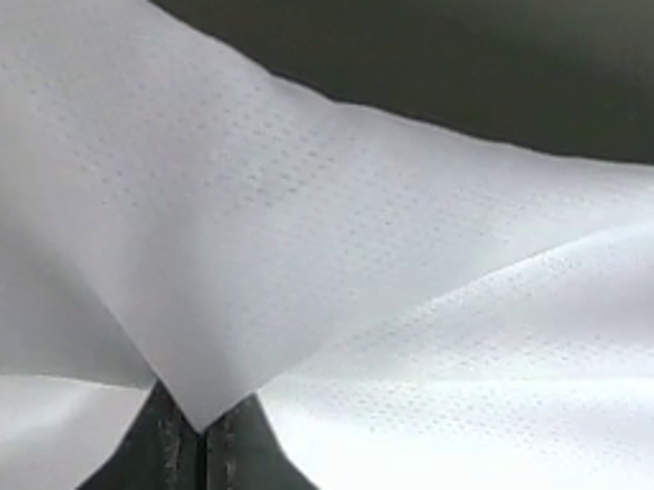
Okay, how far behind the spot at (243, 478) does the cloth at (134, 218) sit, in cm? Leave out the unit. 3.8
Okay, how far behind the spot at (399, 274) does the spot at (351, 62) sit, in cm? Leave out the unit. 3.1
Compute the depth of the spot at (77, 154) in camera coordinates. Measure in cm. Leave out the unit. 13.6
Which is the closer of the two, the spot at (634, 192) or the spot at (118, 310)? spot at (118, 310)
Estimate the camera's range to the spot at (440, 248). Measure in cm. Leave out the unit. 16.1
Please compute the straight-line distance between the cloth at (134, 218) and the spot at (399, 274). Measure in cm. Leave out the unit. 4.4
How far does the spot at (243, 478) sit from the spot at (634, 192), in cm? Leave out the unit. 10.3
